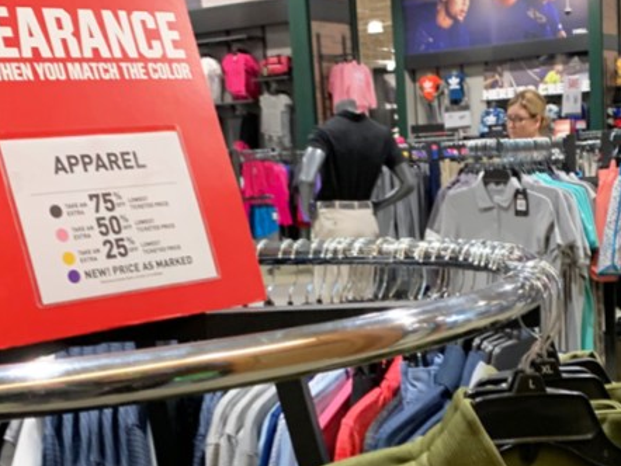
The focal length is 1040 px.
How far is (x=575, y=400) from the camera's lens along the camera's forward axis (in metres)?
1.10

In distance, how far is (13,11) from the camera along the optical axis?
1.08m

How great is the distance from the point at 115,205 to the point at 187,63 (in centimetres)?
26

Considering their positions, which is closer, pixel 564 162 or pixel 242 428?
pixel 242 428

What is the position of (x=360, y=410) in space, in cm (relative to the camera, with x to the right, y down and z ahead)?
(8, 30, 173)

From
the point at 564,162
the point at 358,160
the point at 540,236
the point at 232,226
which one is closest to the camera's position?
the point at 232,226

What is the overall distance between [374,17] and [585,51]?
44.0 ft

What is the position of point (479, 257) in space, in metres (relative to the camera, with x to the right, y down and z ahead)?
(0.23, 0.03, 1.44)

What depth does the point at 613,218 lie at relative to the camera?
436 centimetres

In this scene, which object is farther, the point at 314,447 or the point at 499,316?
the point at 314,447

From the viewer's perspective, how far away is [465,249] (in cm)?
150

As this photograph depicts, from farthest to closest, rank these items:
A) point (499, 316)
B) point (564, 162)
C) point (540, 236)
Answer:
point (564, 162)
point (540, 236)
point (499, 316)

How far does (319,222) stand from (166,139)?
14.9 ft

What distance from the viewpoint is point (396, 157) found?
6057mm

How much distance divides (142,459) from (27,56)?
69 centimetres

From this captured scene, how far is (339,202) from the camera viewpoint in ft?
18.6

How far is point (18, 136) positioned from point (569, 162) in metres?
4.01

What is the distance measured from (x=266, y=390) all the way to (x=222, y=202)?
504 millimetres

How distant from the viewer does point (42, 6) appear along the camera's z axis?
3.65 feet

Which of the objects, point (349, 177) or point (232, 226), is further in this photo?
point (349, 177)

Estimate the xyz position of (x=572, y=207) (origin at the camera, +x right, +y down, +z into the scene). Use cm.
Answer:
(99, -10, 399)

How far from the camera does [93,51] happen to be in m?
1.13

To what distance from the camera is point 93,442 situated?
4.99 feet
